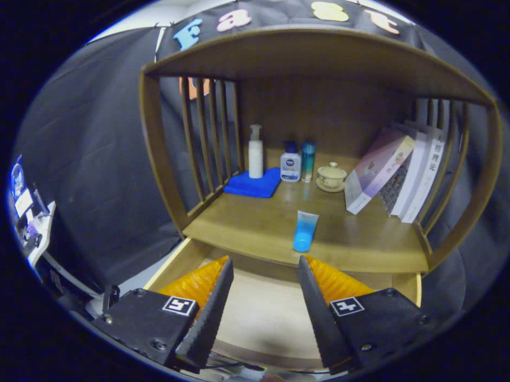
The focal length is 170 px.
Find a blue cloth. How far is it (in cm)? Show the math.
Location: (244, 185)
Endpoints: (224, 188), (279, 181)
Apparent span = √((279 - 224)² + (188 - 181)²) = 55 px
Physical span ≈ 15.9 cm
Distance from the camera = focal length · physical span / apparent span = 170 · 15.9 / 55 = 49.1 cm
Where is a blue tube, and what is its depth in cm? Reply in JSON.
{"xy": [304, 246], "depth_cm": 27.9}
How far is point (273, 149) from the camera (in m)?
0.531
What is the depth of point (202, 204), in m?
0.400
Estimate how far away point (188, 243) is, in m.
0.329
